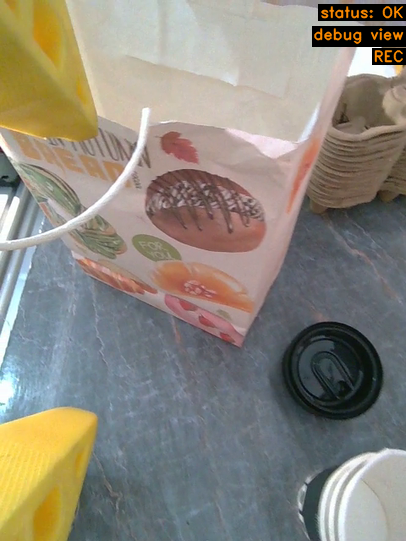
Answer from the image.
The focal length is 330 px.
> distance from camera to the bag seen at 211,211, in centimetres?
18.5 centimetres
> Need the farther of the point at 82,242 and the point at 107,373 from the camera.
The point at 107,373
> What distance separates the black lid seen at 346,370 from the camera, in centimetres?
32.6 centimetres
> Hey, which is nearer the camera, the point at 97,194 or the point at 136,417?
The point at 97,194
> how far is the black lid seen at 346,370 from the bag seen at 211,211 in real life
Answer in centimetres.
23.6 centimetres
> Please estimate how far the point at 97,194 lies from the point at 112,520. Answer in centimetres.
28.1 centimetres
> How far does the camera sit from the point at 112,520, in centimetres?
29.0 centimetres
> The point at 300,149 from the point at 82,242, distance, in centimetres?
22.8 centimetres
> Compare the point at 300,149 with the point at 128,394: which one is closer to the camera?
The point at 300,149
